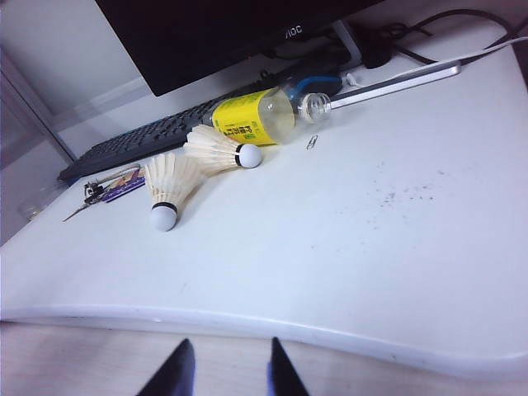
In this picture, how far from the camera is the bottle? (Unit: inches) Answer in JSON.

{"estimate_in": 16.6}

